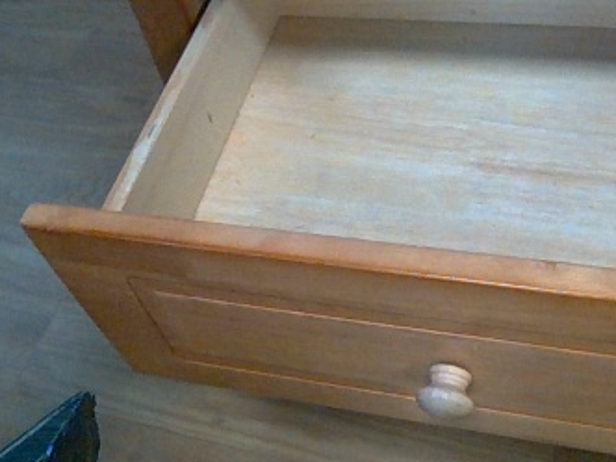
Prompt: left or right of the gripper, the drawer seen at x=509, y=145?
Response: I'm going with right.

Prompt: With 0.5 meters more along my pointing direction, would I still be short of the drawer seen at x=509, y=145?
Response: No

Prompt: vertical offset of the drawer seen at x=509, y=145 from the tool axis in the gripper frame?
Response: You'd move 0.094 meters down.

